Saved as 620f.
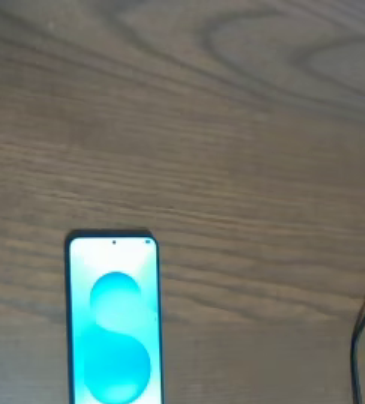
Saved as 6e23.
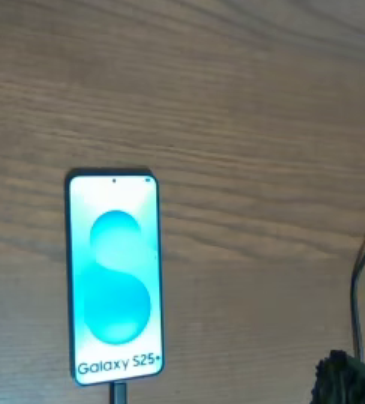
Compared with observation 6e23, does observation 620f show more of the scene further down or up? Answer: Up
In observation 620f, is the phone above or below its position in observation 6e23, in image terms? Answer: Below
